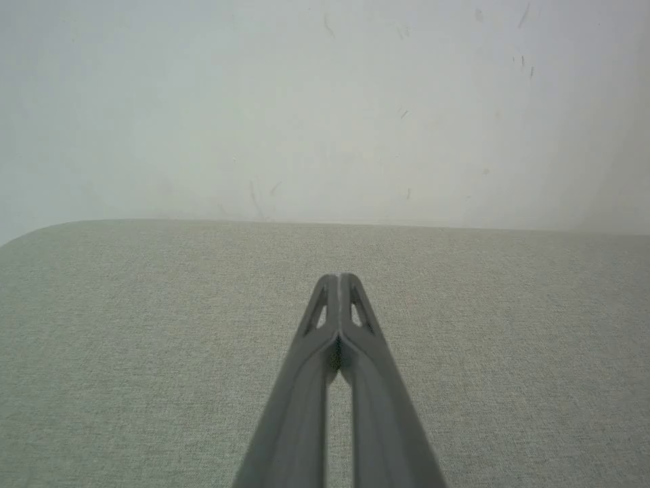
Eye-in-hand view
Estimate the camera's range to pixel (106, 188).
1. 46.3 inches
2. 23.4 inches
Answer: 2. 23.4 inches
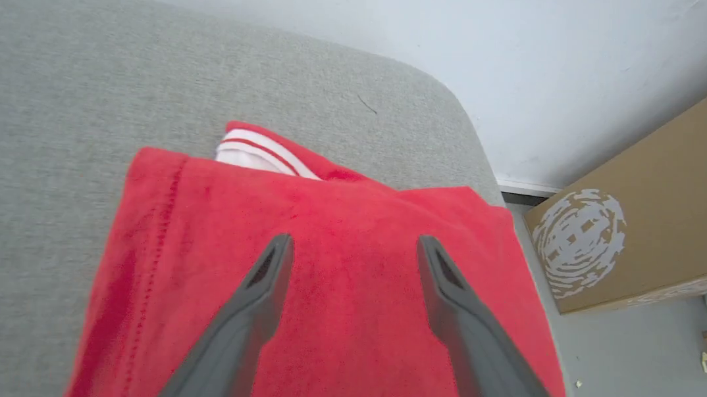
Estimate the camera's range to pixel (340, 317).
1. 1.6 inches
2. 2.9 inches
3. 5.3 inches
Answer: 3. 5.3 inches
